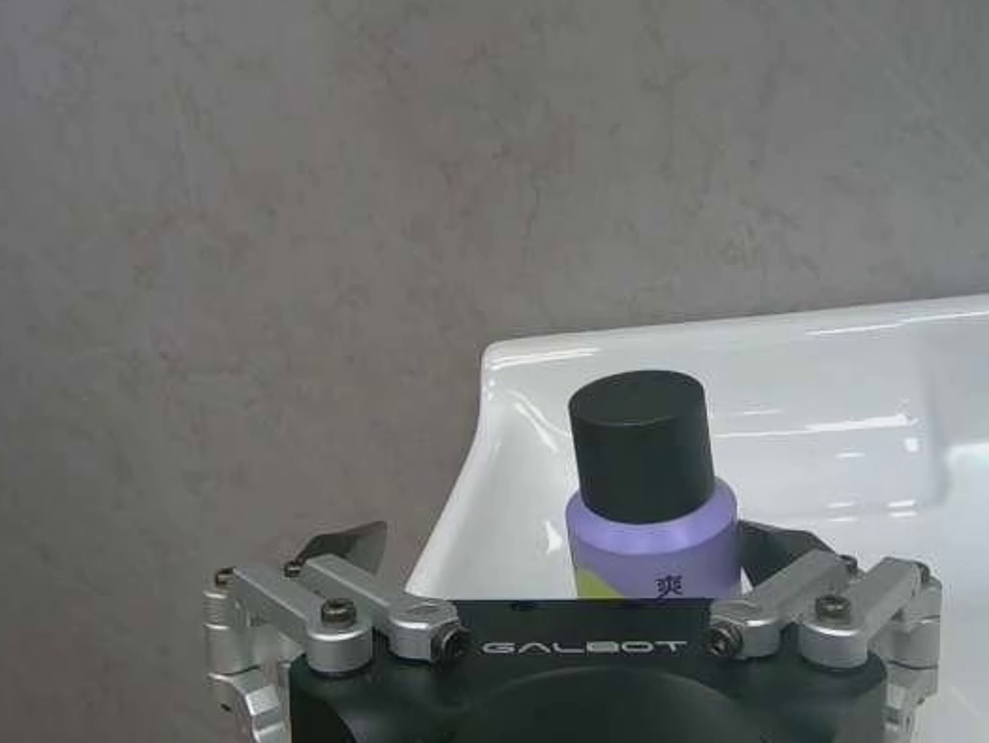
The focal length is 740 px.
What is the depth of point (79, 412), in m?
0.475
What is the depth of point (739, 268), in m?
0.371
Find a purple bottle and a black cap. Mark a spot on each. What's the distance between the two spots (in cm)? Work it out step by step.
Purple bottle: pixel (651, 516), depth ~ 17.4 cm
Black cap: pixel (642, 441), depth ~ 17.1 cm
Offset in the image plane ~ 1.8 cm
Depth offset = 17.4 - 17.1 = 0.3 cm
Total distance = sqrt(offset in the image plane**2 + depth offset**2) = sqrt(1.8**2 + 0.3**2) = 1.8 cm
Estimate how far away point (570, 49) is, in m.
0.346
